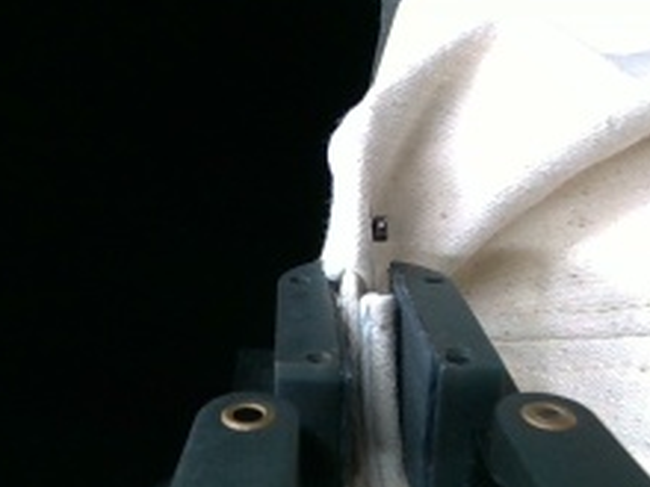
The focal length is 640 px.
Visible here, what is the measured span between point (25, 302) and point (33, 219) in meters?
0.14

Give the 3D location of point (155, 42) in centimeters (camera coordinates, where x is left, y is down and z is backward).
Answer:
(29.2, -34.5, -111.0)

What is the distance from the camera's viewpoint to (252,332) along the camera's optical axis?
1.27 metres

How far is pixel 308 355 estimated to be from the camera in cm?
8.3

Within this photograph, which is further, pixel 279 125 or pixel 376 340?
pixel 279 125

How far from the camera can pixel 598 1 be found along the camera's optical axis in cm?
45.3

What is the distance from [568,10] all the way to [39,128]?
0.83 m

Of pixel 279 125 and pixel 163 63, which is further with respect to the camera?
pixel 279 125

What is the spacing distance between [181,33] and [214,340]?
56.5cm

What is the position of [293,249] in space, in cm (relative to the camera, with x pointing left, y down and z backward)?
(6.4, 1.3, -131.5)

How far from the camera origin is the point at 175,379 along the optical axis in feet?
3.89

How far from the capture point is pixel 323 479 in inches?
3.25

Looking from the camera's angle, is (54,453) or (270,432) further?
(54,453)

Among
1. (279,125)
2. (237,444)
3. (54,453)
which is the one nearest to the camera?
(237,444)

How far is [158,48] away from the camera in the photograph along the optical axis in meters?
1.12

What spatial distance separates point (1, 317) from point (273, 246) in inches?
20.22

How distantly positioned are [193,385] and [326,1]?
808 millimetres

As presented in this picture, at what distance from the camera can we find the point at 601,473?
0.204 feet

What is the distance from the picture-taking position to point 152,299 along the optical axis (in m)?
1.15

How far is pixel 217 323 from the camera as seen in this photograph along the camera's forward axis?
122.6cm

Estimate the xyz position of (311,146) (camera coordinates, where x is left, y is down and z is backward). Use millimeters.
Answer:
(28, -197, -1320)

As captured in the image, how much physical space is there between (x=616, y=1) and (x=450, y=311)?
0.43m

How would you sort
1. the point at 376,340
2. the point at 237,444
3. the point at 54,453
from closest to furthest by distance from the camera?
the point at 237,444 → the point at 376,340 → the point at 54,453
